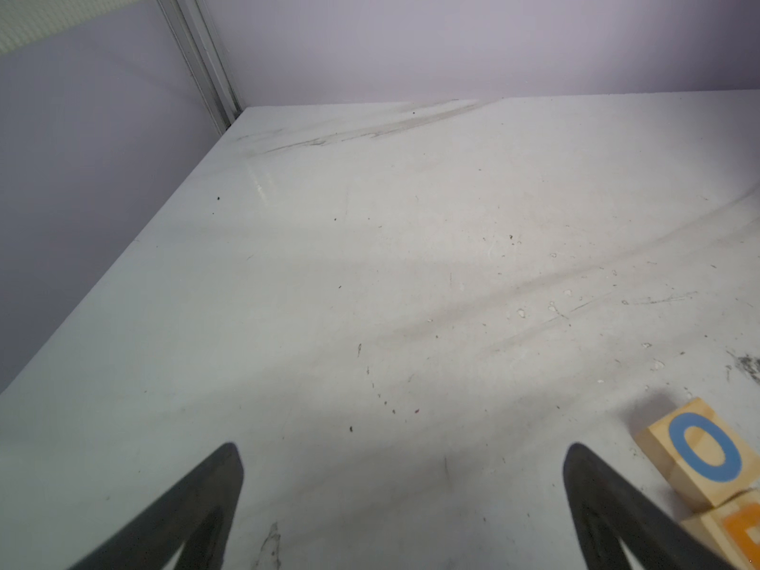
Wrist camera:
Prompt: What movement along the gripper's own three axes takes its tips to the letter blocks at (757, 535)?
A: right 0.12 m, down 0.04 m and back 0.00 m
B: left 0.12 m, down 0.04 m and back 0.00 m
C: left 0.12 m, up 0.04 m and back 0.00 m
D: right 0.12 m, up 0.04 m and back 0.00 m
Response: A

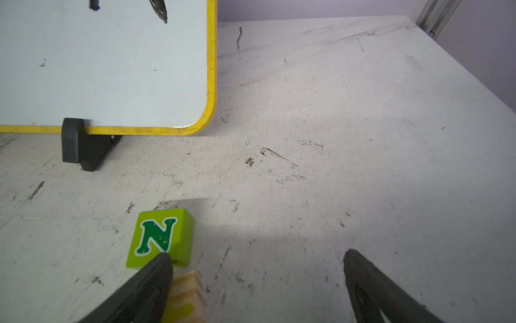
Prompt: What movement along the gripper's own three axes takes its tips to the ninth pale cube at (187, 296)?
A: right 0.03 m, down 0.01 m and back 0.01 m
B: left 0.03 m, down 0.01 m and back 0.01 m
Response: B

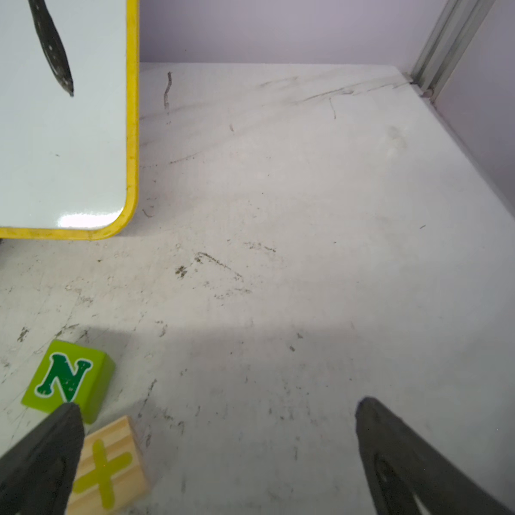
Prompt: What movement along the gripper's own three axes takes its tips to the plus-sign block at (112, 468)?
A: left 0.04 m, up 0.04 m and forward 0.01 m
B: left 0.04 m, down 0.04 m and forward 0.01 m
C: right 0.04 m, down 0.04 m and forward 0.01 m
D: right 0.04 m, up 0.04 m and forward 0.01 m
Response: B

